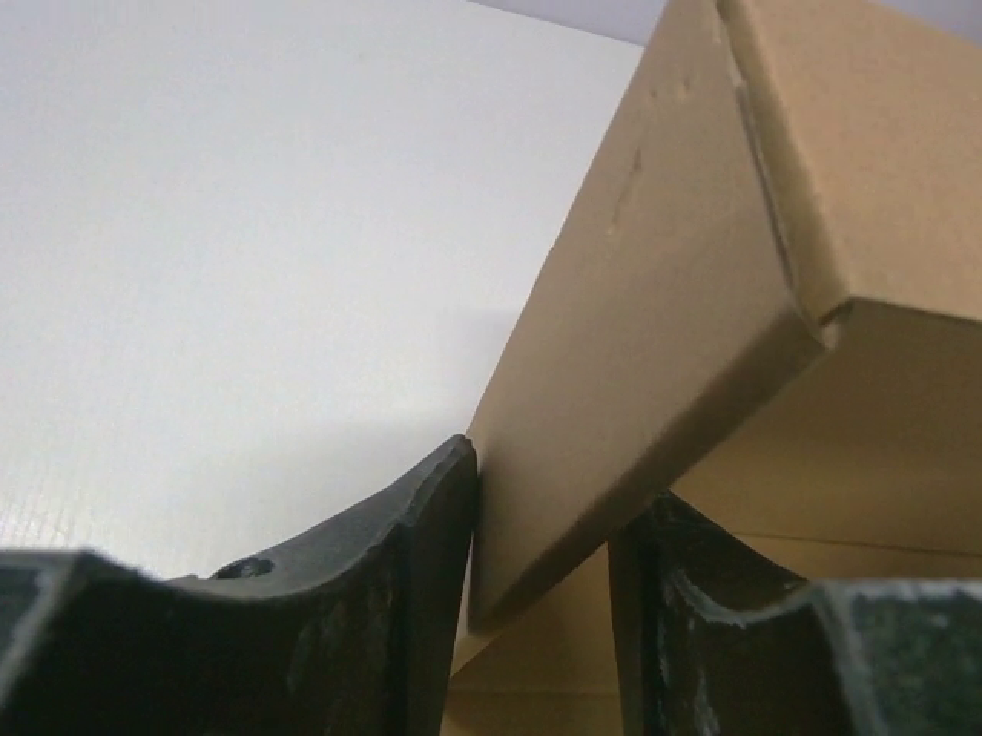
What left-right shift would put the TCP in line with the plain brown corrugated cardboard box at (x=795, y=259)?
Right 27 mm
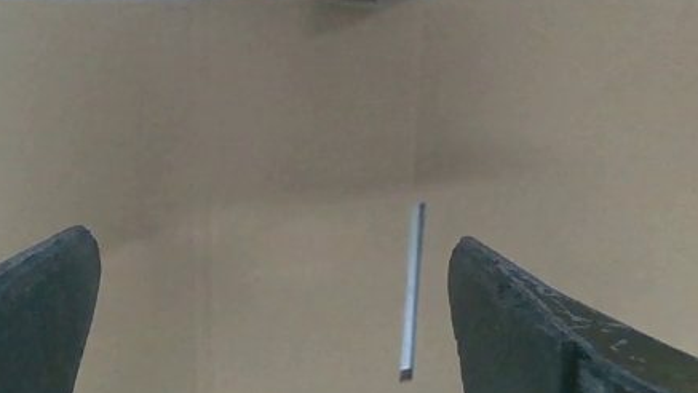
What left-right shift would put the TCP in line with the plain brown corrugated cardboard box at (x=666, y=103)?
Right 123 mm
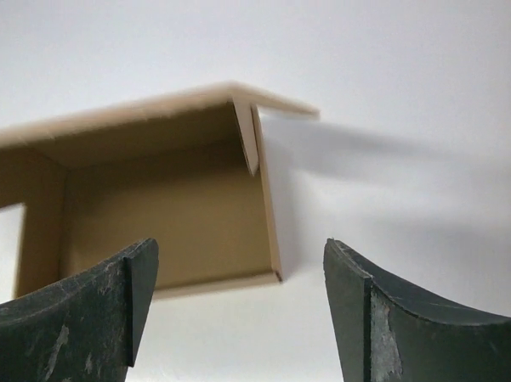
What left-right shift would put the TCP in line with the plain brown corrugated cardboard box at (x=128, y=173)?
Left 150 mm
